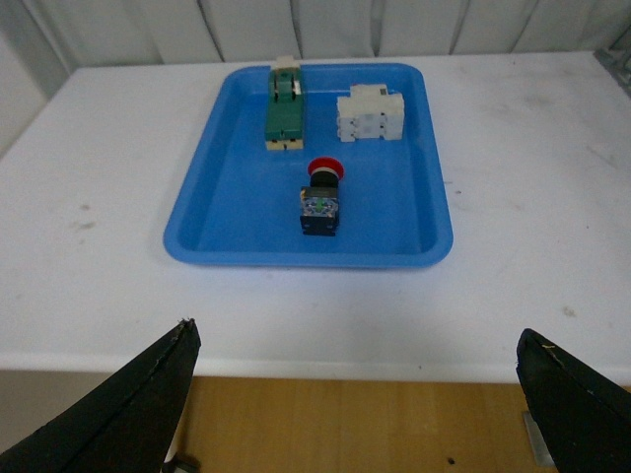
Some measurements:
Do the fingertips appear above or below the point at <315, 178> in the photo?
Below.
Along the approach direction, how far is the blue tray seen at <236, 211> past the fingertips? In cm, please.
30.8 centimetres.
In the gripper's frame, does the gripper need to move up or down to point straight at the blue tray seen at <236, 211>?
Down.
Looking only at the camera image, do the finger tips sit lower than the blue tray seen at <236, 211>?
Yes.
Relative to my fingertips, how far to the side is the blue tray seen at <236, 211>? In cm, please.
9.4 centimetres to the left.
